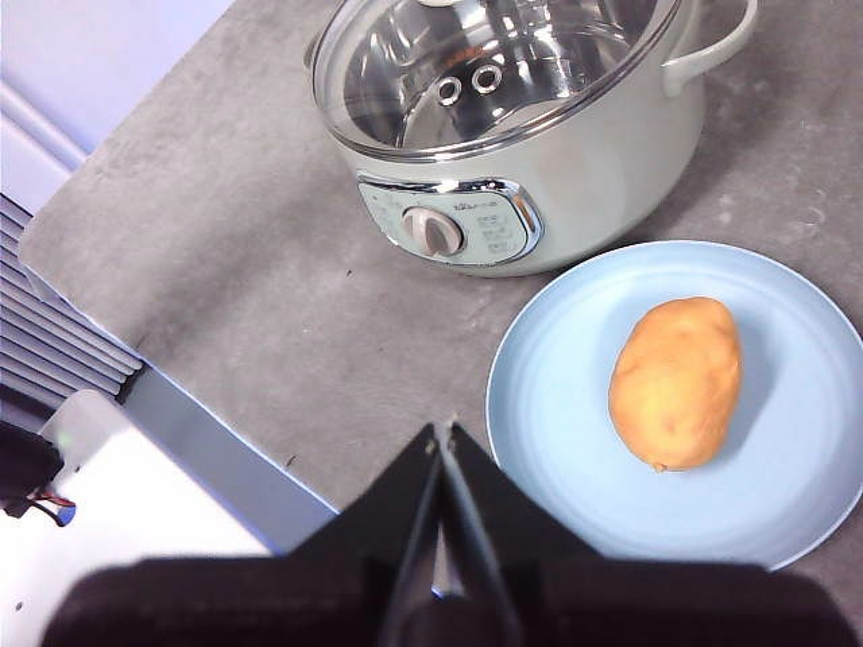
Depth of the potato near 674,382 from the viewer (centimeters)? 29.7
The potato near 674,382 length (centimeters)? 8.8
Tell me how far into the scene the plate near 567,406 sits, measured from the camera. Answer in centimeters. 37.0
